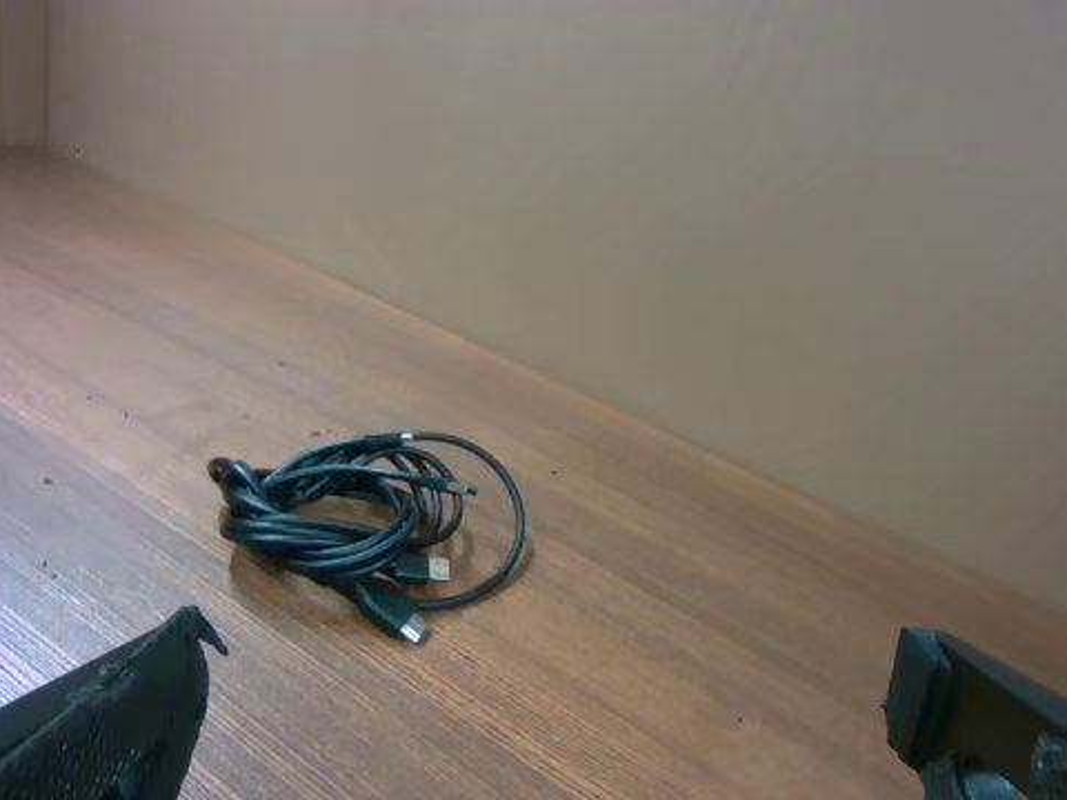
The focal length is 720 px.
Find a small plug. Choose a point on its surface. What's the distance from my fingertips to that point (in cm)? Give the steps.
Where the fingertips would meet: at (557, 663), depth: about 9.5 cm
Small plug: at (385, 603), depth: about 34.6 cm
Forward = object depth - fingertip depth = 34.6 - 9.5 = 25.1 cm
Right of the fingertips: about -8.3 cm
Down from the fingertips: about 6.4 cm
Total distance = sqrt(forward^2 + right^2 + down^2) = sqrt(25.1^2 + (-8.3)^2 + 6.4^2) = 27.2 cm
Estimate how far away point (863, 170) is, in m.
0.539
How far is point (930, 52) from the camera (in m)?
0.502
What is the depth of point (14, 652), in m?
0.284
